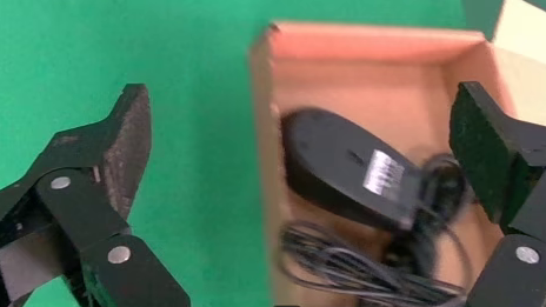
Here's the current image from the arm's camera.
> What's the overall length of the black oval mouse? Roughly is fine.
Roughly 4 inches.
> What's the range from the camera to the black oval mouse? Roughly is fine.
Depth: 13 inches.
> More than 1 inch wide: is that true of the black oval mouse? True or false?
True
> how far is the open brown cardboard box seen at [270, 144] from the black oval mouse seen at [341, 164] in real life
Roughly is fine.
About 2 inches, straight-line.
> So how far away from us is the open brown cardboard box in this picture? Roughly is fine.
Somewhere near 13 inches.
